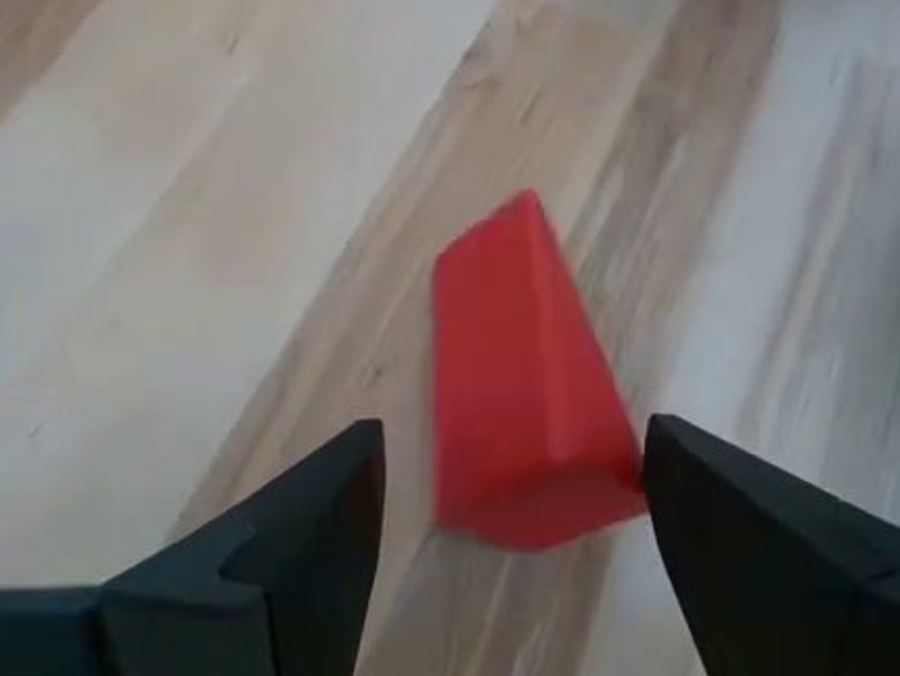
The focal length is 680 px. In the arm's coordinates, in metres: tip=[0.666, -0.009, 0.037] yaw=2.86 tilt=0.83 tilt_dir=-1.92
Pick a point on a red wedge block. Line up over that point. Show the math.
Red wedge block: pixel (518, 373)
Going straight down, the gripper lands at: (513, 450)
Gap right in the picture ≈ 0.002 m
Gap up in the picture ≈ 0.014 m
Picture right, in the arm's axes = (cos(yaw), sin(yaw)) = (cos(2.86), sin(2.86)) = (-0.961, 0.278)
Picture up, in the arm's axes = (-sin(yaw), cos(yaw)) = (-0.278, -0.961)
Move = gap right × picture right + gap up × picture up = 0.002 × (-0.961, 0.278) + 0.014 × (-0.278, -0.961) = (-0.006, -0.013) m
New position = tip + move = (0.666, -0.009) + (-0.006, -0.013) = (0.660, -0.022) m
Length of the move = √((-0.006)² + (-0.013)²) = 0.014 m
Lined up before moving (within 0.02 m)? 0.014 < 0.02, so yes
